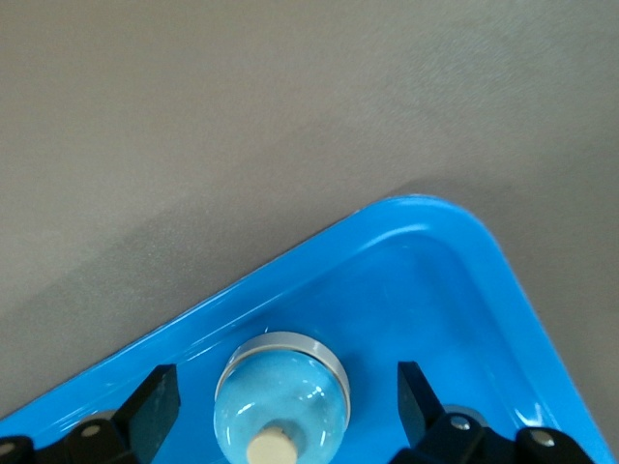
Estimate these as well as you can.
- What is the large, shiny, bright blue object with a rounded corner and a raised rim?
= A tray
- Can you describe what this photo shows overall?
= A glossy bright blue tray lies on a plain greyish-beige surface. In it is a rounded, light blue dome with a pale ring around it and a cream knob on top. Two black gripper fingers with metal screws reach in from the bottom edge.
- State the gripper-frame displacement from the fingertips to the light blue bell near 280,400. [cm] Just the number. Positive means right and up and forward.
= [-0.2, -0.6, -1.4]
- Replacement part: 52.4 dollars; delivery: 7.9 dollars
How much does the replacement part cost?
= The replacement part costs 52.4 dollars.
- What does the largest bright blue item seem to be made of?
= It seems to be made of smooth, glossy plastic.
